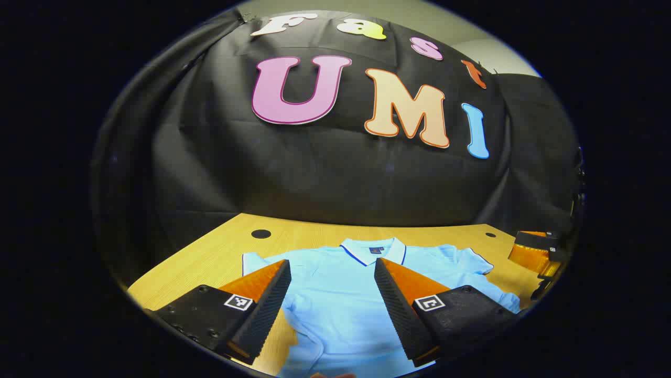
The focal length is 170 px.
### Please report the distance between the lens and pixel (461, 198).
536 mm

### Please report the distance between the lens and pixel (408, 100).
462 mm

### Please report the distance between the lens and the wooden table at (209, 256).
238 mm

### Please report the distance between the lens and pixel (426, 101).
465 mm

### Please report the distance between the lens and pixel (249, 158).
467 mm

